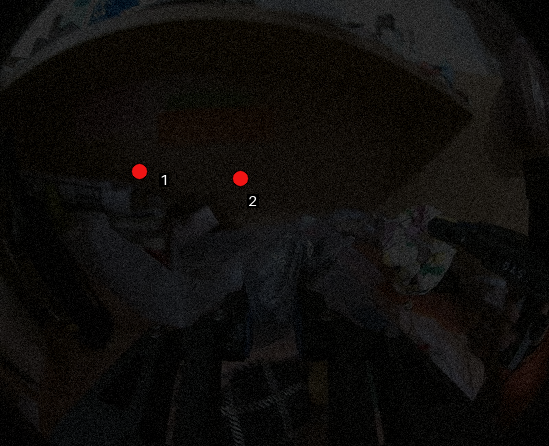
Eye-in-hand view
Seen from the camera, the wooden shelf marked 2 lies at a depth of 37.9 centimetres.
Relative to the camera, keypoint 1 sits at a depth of 30.7 centimetres.
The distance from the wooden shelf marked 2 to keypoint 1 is 18.8 centimetres.
